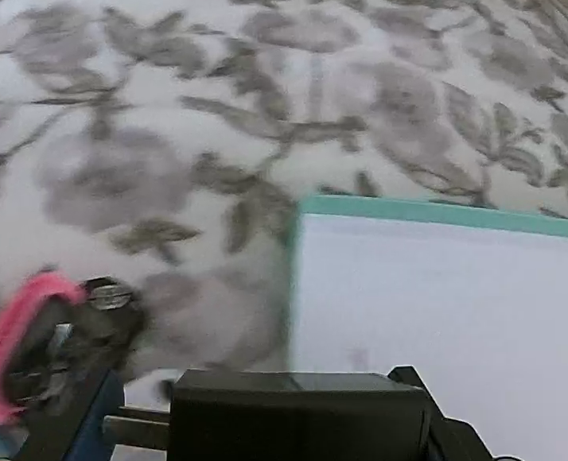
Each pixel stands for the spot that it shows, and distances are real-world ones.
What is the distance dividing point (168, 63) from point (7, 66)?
97mm

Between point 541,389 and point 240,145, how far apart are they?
19.5 cm

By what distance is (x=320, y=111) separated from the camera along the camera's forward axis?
0.27m

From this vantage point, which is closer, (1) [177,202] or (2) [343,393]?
(2) [343,393]

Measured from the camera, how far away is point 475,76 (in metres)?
0.30

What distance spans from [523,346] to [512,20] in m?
0.28

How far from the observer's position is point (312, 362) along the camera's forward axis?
0.662 ft

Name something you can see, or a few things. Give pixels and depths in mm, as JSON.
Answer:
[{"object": "hairbrush", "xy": [17, 351], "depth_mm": 145}, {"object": "bed", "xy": [92, 61], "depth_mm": 256}]

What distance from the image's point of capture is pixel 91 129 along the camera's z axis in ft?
0.75

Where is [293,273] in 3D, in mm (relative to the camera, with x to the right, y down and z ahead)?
(4, 17, 195)

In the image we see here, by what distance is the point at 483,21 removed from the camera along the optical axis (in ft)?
1.11

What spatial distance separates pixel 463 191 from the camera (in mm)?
261

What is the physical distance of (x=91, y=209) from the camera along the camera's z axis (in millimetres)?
218

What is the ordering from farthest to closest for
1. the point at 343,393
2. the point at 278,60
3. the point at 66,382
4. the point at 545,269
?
the point at 278,60
the point at 545,269
the point at 66,382
the point at 343,393

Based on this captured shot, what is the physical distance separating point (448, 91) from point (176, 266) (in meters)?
0.19

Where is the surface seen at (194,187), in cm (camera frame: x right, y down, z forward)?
(-4.3, -2.1, 23.1)

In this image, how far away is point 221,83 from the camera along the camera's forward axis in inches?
10.35
